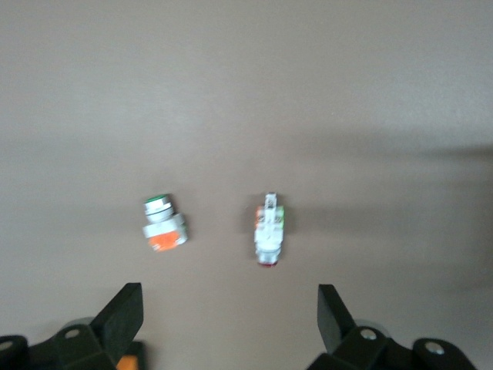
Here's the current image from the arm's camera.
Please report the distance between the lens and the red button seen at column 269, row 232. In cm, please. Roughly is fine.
33 cm.
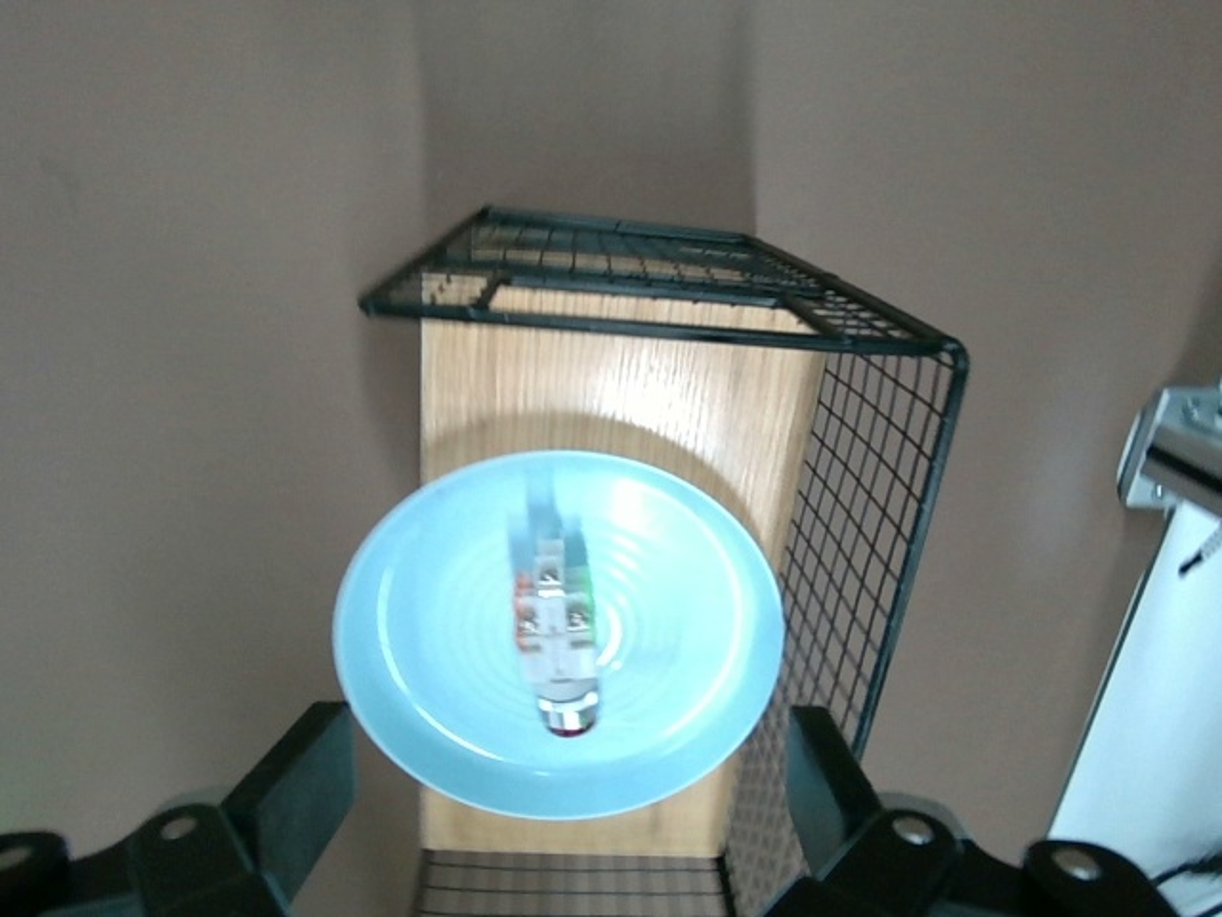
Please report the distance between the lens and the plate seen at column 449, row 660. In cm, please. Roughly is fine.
33 cm.
